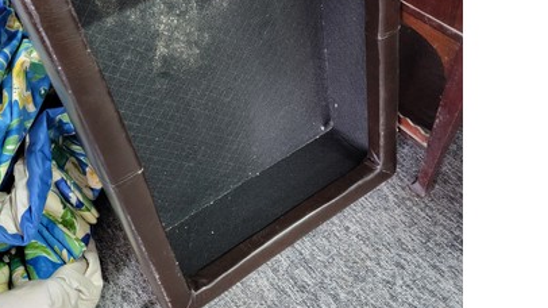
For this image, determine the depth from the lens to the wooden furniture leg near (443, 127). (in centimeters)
123.5 centimeters.
